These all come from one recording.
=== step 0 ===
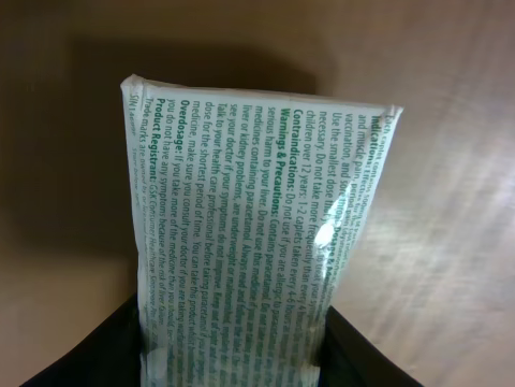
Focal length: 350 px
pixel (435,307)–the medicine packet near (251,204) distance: 80 mm.
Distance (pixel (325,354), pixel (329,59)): 67 mm.
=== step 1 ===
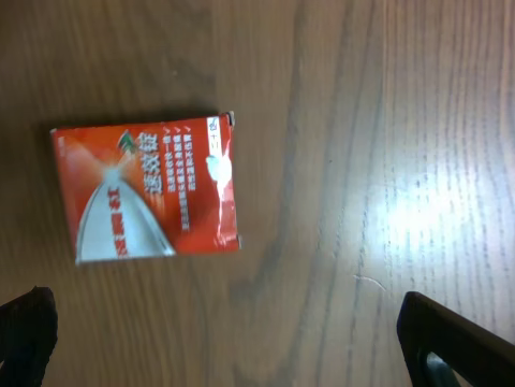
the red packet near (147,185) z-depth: 165 mm.
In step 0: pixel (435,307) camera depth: 111 mm.
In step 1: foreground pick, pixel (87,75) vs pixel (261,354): Pixel (87,75).
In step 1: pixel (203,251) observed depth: 176 mm.
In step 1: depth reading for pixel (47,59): 181 mm.
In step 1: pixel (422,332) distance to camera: 89 mm.
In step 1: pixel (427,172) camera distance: 219 mm.
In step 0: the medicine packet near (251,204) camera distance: 64 mm.
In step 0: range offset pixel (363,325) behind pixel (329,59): 28 mm.
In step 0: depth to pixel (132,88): 59 mm.
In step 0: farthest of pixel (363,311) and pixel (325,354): Pixel (363,311).
